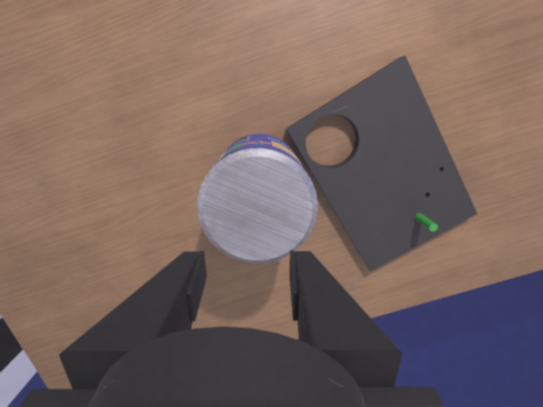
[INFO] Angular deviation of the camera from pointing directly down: 17 degrees
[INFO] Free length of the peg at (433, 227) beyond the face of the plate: 3cm
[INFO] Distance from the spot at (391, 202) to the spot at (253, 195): 16cm
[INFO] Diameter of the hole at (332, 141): 5cm
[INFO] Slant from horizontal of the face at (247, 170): 0 degrees
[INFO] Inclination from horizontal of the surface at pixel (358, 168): 0 degrees
